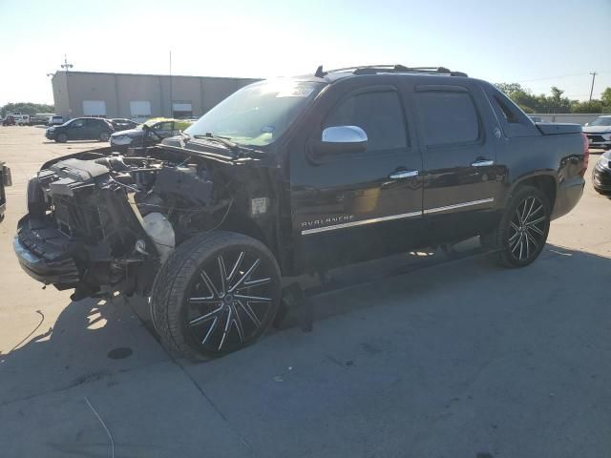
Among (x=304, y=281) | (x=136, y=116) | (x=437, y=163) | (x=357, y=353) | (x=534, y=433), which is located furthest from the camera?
(x=136, y=116)

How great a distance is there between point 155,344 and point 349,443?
178cm

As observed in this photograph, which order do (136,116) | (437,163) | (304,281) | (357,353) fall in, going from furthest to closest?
(136,116)
(304,281)
(437,163)
(357,353)

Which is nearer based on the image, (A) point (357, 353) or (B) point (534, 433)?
(B) point (534, 433)

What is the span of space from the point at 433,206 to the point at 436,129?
69cm

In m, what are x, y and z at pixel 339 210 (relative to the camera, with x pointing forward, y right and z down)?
(3.81, 0.26, -0.14)

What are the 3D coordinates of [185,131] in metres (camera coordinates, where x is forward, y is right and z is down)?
(4.75, -1.14, -0.93)

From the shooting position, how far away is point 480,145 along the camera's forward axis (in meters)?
4.73

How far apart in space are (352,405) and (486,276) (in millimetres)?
2913

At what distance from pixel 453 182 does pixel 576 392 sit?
2039 mm

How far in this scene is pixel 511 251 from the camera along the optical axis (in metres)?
5.32

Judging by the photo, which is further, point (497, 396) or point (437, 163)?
point (437, 163)

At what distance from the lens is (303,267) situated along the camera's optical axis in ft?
12.6

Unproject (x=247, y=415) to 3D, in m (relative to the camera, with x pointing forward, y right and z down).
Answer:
(2.90, -0.34, 1.09)

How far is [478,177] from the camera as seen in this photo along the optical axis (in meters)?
4.71

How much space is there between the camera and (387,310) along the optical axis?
4.43 meters

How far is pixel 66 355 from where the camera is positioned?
3.57 meters

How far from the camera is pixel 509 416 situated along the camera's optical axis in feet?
9.47

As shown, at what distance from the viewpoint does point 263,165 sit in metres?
3.49

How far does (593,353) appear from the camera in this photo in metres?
3.65

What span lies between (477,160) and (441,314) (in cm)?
149

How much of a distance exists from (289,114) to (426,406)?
2.28 metres

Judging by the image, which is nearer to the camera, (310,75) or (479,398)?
(479,398)
